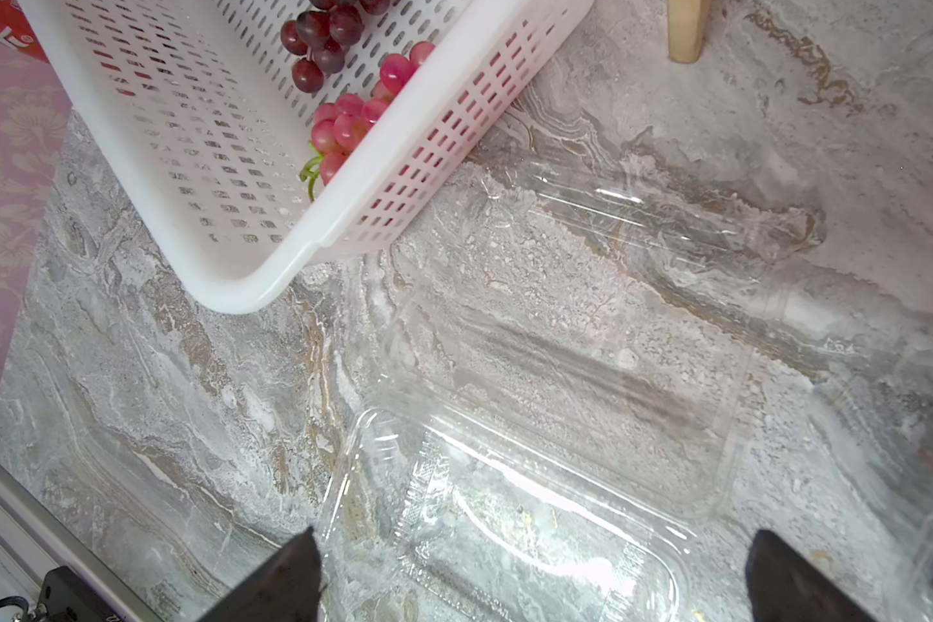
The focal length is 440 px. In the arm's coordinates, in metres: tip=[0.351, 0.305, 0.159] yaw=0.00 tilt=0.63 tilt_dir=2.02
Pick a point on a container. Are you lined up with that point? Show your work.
Container: at (157, 11)
Where the gripper would land if lowered straight down: (611, 438)
Error right in the image ~ -0.298 m
Error up in the image ~ 0.258 m
Image right, in the arm's axes = (cos(yaw), sin(yaw)) = (cos(0.00), sin(0.00)) = (1.000, 0.000)
Image up, in the arm's axes = (-sin(yaw), cos(yaw)) = (0.000, 1.000)
Move = error right * image right + error up * image up = -0.298 * (1.000, 0.000) + 0.258 * (0.000, 1.000) = (-0.298, 0.258) m
Goal = tip + move = (0.351, 0.305) + (-0.298, 0.258) = (0.053, 0.563) m
Length of the move = sqrt((-0.298)**2 + 0.258**2) = 0.394 m
Lined up (within 0.02 m)? 0.394 >= 0.02, so no
